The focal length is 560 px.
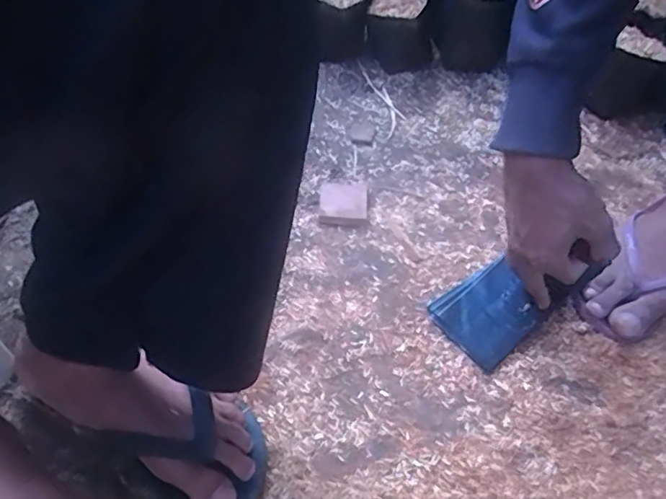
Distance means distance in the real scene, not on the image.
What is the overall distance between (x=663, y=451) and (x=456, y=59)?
2.062ft

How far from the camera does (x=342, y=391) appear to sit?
544mm

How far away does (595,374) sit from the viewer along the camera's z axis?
55.2 cm

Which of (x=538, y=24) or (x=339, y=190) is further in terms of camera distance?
(x=339, y=190)

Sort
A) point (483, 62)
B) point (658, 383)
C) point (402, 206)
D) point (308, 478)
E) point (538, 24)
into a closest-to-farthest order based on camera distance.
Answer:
point (538, 24) → point (308, 478) → point (658, 383) → point (402, 206) → point (483, 62)

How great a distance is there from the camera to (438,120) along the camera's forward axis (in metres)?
0.81

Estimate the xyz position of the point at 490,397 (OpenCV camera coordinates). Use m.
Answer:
(0.149, 0.141, 0.535)

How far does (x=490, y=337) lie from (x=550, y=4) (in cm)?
30.8

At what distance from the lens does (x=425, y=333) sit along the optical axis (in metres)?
0.58

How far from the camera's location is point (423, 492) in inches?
18.82

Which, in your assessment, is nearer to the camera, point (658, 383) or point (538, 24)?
point (538, 24)

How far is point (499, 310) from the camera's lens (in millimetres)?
584

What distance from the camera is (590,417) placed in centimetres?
52.3

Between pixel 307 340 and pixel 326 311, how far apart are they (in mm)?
42

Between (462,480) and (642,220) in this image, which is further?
(642,220)

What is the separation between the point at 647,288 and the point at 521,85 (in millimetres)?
264

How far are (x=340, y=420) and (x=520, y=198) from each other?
0.844ft

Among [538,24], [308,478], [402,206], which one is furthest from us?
[402,206]

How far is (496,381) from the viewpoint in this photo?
1.793 ft

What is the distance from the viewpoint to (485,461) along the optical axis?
0.49 meters

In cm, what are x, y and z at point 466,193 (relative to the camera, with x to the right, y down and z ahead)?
(16.9, -7.1, 71.2)

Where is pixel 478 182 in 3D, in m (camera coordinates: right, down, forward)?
(0.188, -0.086, 0.725)

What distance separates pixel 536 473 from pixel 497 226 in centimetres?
29.4
